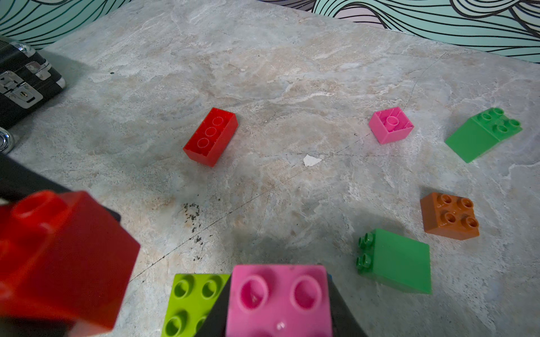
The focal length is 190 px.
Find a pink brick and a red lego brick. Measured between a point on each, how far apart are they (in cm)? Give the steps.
Pink brick: at (278, 300), depth ~ 5.5 cm
Red lego brick: at (205, 146), depth ~ 20.8 cm
Gap in the image plane ~ 9.6 cm
Depth gap = 20.8 - 5.5 = 15.3 cm
Distance = sqrt(gap in the image plane**2 + depth gap**2) = sqrt(9.6**2 + 15.3**2) = 18.1 cm
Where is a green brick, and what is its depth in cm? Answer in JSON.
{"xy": [488, 128], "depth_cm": 19.1}
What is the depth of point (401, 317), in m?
0.148
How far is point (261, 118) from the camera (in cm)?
25.2
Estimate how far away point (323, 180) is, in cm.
20.8
